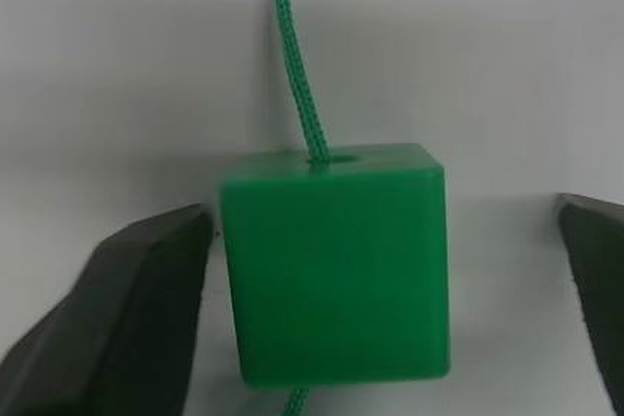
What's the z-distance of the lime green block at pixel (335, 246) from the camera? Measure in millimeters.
79
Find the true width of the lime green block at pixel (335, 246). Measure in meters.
0.029
